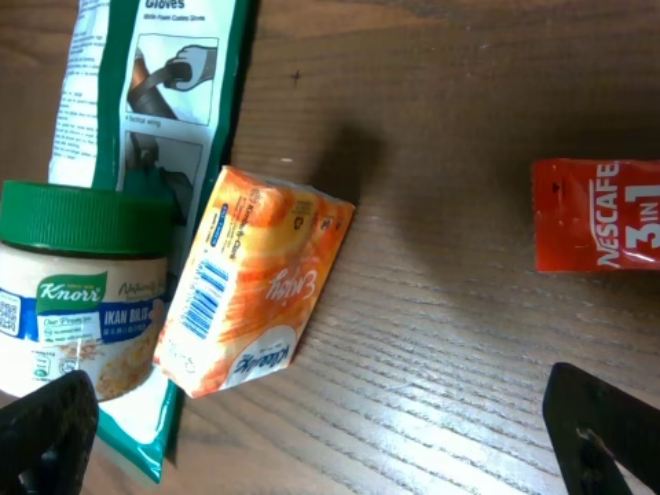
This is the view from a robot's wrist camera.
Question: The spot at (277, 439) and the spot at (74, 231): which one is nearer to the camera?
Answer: the spot at (74, 231)

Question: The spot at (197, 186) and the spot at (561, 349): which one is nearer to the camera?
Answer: the spot at (561, 349)

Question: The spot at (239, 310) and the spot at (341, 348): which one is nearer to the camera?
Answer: the spot at (239, 310)

